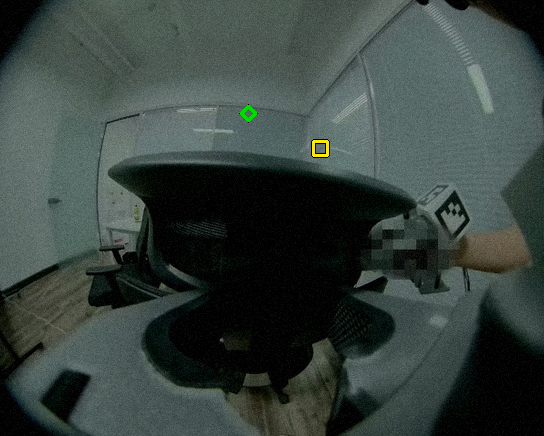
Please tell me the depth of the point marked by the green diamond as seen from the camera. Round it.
approx. 1.6 meters
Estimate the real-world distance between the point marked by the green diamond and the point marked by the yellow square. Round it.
approx. 1.1 meters
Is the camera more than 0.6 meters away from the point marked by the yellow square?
yes
